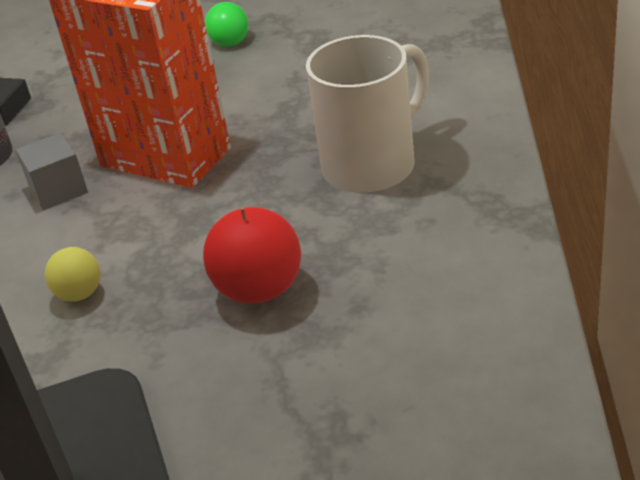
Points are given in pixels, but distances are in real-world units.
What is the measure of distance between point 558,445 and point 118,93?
1.449 ft

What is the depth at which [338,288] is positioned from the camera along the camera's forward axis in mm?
766

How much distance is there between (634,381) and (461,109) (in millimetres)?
631

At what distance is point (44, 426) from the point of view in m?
0.584

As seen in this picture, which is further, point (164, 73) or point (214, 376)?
point (164, 73)

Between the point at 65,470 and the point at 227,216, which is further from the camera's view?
the point at 227,216

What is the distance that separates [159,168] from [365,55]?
0.193 meters

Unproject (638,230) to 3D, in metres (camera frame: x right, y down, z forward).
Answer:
(0.386, -0.012, 1.295)

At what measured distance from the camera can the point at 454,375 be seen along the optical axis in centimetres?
68.8

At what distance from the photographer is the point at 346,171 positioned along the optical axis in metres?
0.840

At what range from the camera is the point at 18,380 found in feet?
1.755

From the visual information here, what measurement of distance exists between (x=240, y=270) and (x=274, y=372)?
7.3cm

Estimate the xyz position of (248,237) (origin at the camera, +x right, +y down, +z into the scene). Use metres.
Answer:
(-0.048, -0.002, 0.725)

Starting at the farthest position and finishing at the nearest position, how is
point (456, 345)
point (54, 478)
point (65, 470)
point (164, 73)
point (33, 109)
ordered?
point (33, 109), point (164, 73), point (456, 345), point (65, 470), point (54, 478)

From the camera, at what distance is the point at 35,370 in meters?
0.738

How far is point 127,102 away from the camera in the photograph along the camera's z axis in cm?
85.3

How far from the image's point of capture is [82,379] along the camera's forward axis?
712 mm
